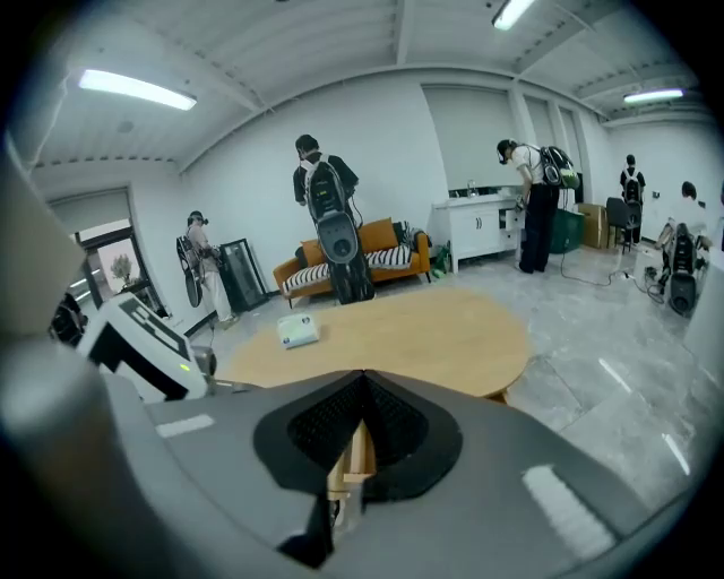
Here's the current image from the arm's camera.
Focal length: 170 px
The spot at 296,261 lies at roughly 2.1 metres from the camera.
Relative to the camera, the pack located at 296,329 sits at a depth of 0.5 metres.
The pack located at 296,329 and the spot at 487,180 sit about 2.8 metres from each other.
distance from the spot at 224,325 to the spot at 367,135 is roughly 3.0 metres
